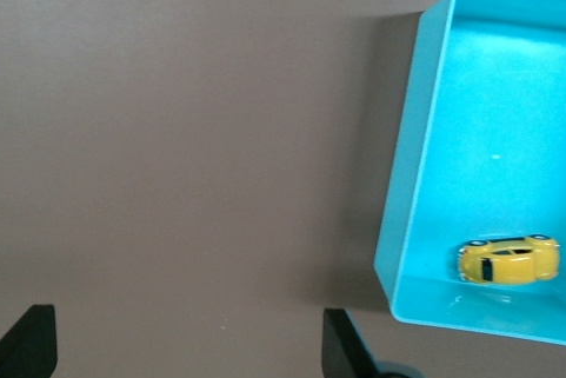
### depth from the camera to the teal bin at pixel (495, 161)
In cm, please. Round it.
50 centimetres

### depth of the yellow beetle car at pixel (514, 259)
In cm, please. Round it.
49 centimetres

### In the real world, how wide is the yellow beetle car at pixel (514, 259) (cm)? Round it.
5 centimetres

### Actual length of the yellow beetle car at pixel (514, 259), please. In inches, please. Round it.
4 inches

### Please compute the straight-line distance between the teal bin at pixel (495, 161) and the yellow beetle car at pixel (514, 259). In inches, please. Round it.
4 inches

